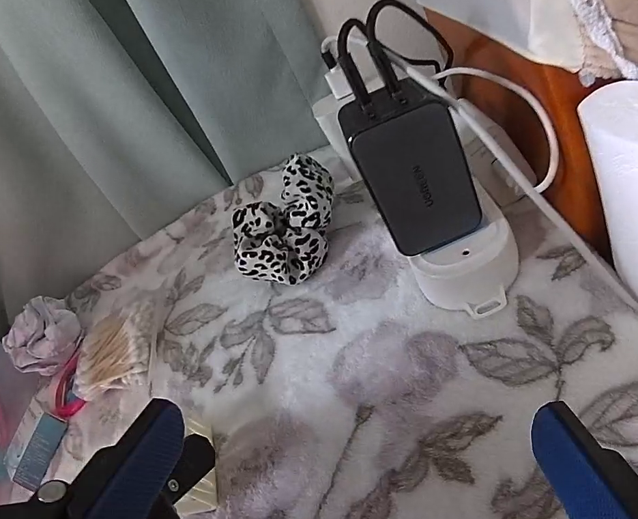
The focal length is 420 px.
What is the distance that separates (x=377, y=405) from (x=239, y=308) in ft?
0.414

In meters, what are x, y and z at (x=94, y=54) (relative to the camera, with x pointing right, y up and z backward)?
(-0.173, 0.156, -0.257)

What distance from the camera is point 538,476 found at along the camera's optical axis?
0.383 feet

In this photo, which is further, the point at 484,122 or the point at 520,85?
the point at 484,122

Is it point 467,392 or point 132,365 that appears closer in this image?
point 467,392

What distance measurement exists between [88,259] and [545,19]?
448 mm

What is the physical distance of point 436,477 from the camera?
13.6cm

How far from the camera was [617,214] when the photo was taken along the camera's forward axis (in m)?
0.128

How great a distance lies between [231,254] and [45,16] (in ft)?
0.811

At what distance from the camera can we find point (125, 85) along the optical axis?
0.927 ft

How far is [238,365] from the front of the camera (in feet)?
0.758

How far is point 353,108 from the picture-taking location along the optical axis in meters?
0.166

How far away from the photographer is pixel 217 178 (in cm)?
37.0

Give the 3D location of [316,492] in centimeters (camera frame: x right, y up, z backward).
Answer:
(-0.2, -9.6, -15.5)

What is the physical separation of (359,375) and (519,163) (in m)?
0.138

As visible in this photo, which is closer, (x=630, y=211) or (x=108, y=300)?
(x=630, y=211)

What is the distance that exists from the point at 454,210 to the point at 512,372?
0.234 ft

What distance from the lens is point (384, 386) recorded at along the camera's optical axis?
177mm

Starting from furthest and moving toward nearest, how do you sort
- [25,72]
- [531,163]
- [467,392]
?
[25,72]
[531,163]
[467,392]

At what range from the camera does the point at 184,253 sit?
0.364 m

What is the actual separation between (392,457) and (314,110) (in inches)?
7.45

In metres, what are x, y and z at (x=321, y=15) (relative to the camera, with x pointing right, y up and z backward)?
(-0.001, 0.204, -0.306)

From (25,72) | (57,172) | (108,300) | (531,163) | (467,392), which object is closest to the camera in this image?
(467,392)
